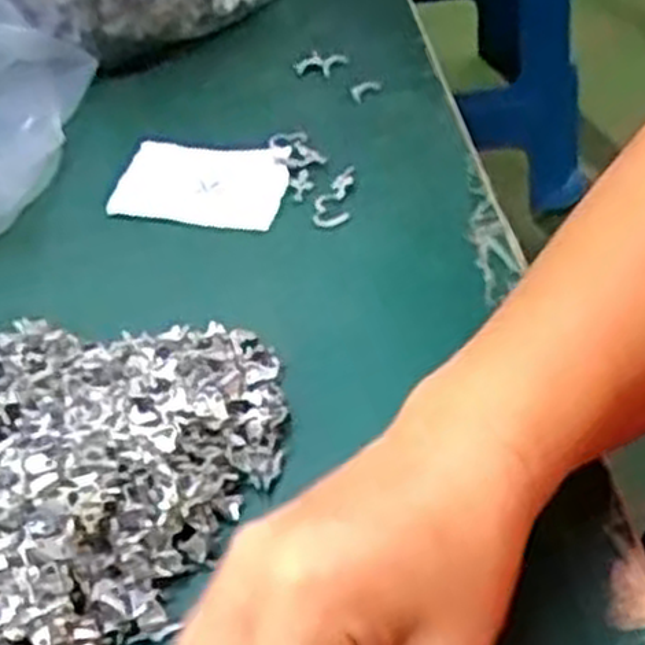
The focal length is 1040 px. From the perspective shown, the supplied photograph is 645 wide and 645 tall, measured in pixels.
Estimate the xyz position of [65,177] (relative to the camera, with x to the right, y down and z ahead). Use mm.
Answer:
(-119, -65, 491)

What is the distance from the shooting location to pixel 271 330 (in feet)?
1.412

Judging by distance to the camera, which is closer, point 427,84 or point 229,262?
point 229,262

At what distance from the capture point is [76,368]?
15.81 inches

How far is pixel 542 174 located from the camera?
1.464 metres

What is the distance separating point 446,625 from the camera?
0.257 metres

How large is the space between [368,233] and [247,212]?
58 mm

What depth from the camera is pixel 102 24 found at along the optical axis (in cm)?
52.8

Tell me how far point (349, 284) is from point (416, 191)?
0.061 metres

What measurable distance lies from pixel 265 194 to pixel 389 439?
20.6 cm

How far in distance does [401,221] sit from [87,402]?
6.29 inches

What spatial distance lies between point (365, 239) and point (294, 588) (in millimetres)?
234

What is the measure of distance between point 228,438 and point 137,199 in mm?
153

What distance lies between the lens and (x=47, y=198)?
1.581 feet

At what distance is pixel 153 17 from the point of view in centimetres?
53.2

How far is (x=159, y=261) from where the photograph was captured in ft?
1.511

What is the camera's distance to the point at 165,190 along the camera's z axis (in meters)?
0.485

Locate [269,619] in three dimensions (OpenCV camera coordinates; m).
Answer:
(-0.013, 0.071, 0.244)

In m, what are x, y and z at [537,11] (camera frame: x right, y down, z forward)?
(0.274, -0.392, 1.386)

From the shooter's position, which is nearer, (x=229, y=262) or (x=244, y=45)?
(x=229, y=262)
